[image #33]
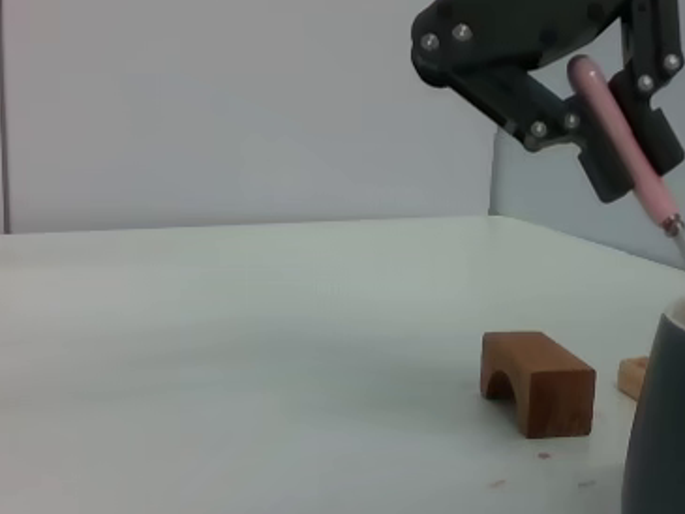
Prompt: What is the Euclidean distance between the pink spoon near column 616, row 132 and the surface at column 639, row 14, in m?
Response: Approximately 0.037 m.

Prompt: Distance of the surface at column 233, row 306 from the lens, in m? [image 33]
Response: Approximately 0.663 m.

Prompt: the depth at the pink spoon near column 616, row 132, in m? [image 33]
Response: Approximately 0.346 m.

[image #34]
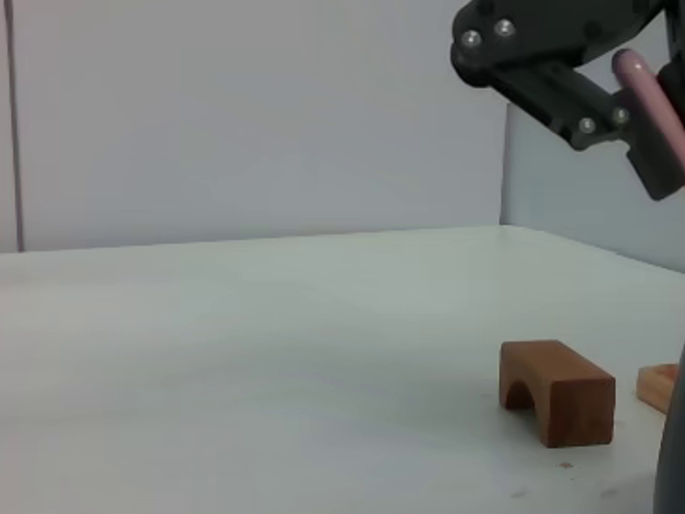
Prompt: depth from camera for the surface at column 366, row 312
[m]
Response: Approximately 0.683 m.

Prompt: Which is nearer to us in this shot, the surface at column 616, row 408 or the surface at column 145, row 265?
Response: The surface at column 616, row 408.

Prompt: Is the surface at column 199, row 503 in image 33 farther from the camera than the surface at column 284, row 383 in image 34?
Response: No.

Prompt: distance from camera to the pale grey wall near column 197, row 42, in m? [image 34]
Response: Approximately 0.867 m.

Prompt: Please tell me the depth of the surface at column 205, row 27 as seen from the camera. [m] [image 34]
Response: Approximately 0.867 m.

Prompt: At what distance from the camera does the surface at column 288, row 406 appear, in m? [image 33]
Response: Approximately 0.498 m.

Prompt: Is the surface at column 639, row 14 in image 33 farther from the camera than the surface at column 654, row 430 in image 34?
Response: No.

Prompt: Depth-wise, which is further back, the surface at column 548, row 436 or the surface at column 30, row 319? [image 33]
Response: The surface at column 30, row 319.

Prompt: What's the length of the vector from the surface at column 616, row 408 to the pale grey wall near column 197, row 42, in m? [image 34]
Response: Approximately 0.480 m.

